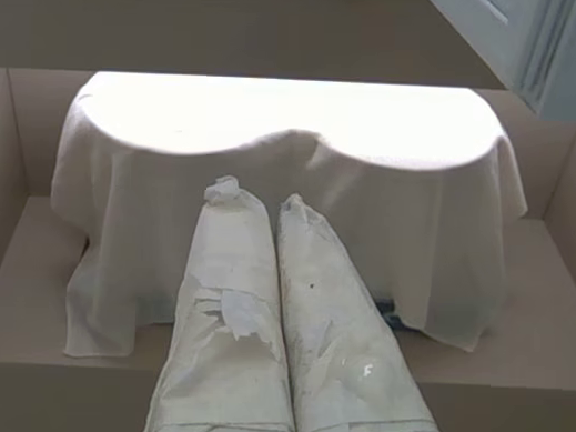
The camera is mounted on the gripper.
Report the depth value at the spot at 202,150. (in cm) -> 80.3 centimeters
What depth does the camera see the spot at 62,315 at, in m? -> 0.906 meters
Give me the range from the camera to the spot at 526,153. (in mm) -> 1119 millimeters
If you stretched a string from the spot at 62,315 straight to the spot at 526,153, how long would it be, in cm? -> 71.0 centimeters
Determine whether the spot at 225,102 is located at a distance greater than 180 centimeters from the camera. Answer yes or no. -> no
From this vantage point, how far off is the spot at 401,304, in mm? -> 867 millimeters
